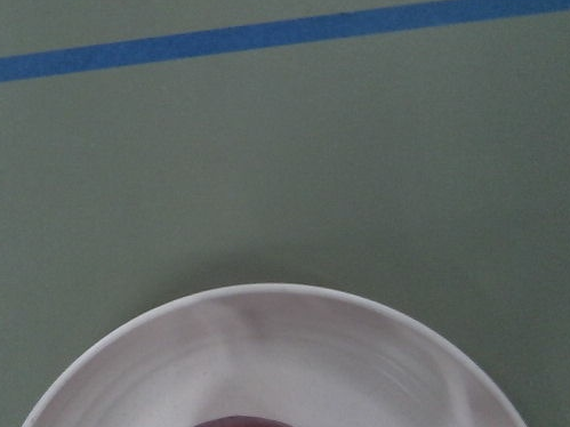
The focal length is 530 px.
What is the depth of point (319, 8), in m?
0.20
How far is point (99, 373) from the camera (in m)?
0.18
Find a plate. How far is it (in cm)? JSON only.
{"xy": [359, 367], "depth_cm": 19.2}
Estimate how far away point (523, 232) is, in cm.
19.9
